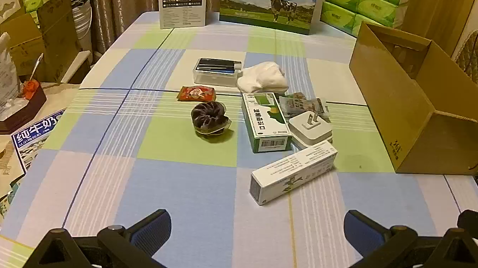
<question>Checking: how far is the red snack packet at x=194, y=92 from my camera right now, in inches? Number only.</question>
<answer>17.9</answer>
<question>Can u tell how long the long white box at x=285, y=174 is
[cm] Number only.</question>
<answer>13.0</answer>
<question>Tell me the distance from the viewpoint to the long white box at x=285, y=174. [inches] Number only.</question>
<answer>12.3</answer>
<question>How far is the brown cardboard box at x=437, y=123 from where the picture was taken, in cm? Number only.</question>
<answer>30.5</answer>
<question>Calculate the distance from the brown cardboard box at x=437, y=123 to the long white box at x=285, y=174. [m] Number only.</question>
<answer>0.225</answer>
